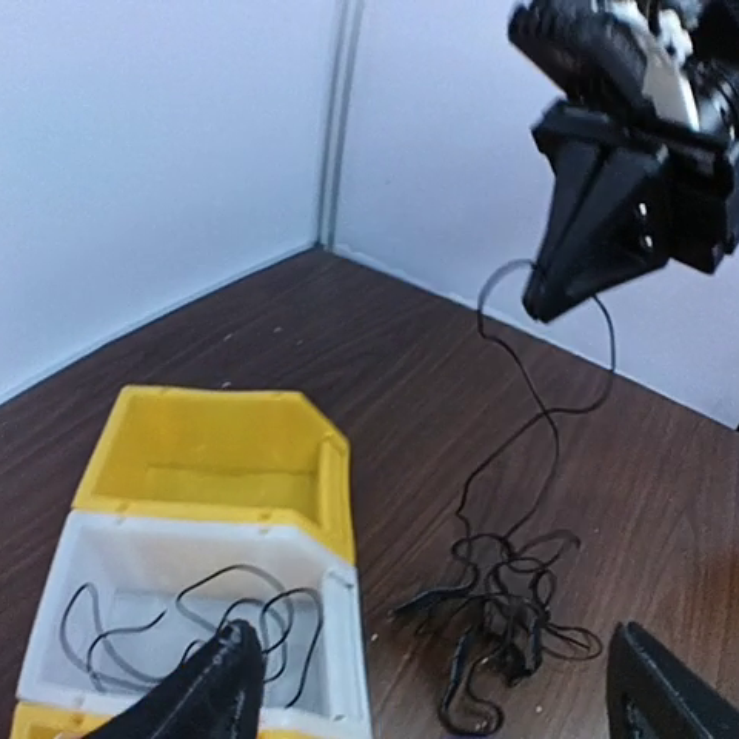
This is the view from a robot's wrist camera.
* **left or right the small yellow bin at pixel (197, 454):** Left
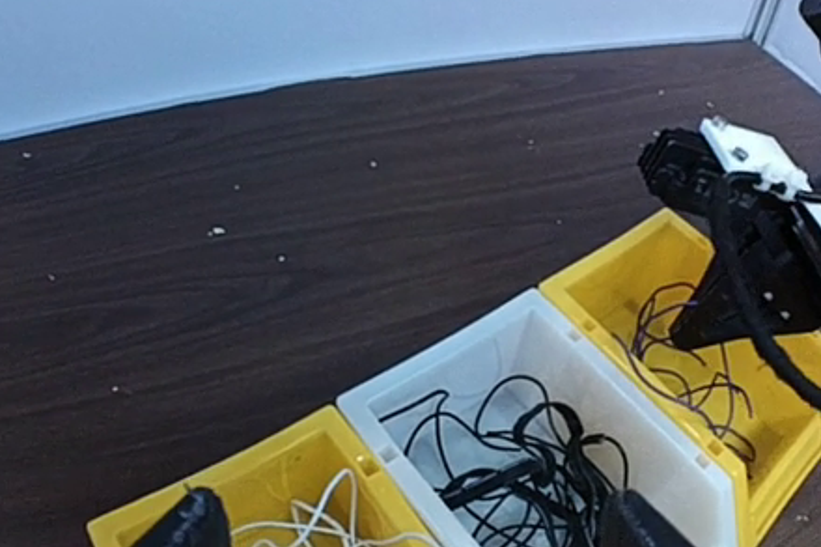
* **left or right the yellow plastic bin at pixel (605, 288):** Right
